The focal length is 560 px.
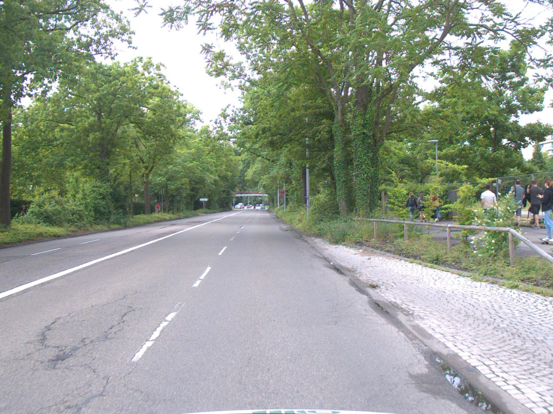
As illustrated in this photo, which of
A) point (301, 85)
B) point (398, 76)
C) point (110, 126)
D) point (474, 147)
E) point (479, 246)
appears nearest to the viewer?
point (479, 246)

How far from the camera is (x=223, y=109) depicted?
4155 cm

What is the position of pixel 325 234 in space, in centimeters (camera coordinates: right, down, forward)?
(192, 102, 2214)

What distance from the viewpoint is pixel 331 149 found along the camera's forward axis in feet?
78.2

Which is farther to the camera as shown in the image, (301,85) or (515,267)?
(301,85)

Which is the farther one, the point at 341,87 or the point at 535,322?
the point at 341,87

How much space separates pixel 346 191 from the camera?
2287cm

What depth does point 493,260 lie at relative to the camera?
10.7 m

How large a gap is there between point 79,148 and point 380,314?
38.7 meters

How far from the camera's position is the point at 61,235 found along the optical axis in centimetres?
2863

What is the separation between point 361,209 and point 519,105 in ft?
51.0

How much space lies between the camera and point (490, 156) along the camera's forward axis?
31.5 metres

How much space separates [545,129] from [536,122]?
0.60 meters

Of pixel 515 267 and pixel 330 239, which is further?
pixel 330 239

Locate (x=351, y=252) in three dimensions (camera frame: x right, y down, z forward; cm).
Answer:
(214, 125, 1596)

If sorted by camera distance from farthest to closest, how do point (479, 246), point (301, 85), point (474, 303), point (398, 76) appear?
point (301, 85) → point (398, 76) → point (479, 246) → point (474, 303)

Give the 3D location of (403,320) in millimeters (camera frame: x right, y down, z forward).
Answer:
(1636, 1396, 7230)

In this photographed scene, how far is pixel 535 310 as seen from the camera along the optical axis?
722 centimetres

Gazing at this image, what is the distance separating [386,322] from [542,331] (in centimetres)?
178

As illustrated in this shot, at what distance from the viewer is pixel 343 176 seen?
2276 cm

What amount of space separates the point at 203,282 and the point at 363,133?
12.9 m

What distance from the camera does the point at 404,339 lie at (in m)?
6.14

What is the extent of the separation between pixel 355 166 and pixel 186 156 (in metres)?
51.1
